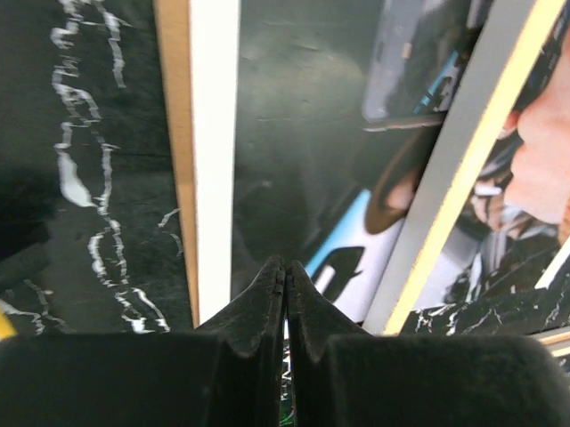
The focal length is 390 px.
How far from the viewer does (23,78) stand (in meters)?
0.132

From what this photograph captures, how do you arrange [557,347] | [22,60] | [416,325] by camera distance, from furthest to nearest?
[557,347] → [416,325] → [22,60]

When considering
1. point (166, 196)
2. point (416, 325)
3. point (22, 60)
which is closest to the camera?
point (22, 60)

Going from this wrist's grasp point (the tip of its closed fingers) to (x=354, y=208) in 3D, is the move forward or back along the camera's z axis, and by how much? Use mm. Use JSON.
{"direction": "forward", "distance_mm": 61}

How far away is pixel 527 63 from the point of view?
162 mm

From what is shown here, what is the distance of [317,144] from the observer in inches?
7.05

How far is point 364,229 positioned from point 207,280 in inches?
3.66

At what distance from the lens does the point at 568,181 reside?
252mm

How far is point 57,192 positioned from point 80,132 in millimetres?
30

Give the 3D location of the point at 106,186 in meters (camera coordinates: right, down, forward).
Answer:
(-0.076, -0.012, 0.165)

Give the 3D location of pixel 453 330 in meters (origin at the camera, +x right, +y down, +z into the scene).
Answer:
(0.153, 0.106, 0.344)

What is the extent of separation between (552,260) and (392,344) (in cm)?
34.7

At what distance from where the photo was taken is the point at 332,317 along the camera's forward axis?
0.283 ft

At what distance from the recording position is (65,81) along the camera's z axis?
0.449ft

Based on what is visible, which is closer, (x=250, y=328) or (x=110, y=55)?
(x=250, y=328)

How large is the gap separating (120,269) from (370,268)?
14.7 centimetres

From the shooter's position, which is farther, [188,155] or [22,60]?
[188,155]

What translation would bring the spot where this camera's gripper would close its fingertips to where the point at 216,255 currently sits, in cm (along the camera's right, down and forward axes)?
(-3.5, 0.3, 5.0)

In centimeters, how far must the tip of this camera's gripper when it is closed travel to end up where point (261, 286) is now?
4.2

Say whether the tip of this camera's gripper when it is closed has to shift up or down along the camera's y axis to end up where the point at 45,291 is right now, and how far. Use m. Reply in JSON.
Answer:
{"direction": "down", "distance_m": 0.019}

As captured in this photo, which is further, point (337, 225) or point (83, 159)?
point (337, 225)

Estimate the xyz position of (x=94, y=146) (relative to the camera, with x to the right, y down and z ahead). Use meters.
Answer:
(-0.075, -0.027, 0.154)

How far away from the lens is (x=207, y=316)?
0.223m

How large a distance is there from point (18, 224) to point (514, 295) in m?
0.370

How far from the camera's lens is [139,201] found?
0.571 feet

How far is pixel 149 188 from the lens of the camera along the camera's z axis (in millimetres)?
171

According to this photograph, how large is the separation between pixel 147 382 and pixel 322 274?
0.209 metres
